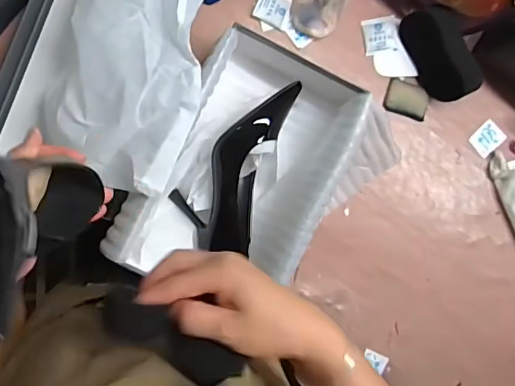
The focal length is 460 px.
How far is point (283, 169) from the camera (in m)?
0.507
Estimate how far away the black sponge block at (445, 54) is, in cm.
61.2
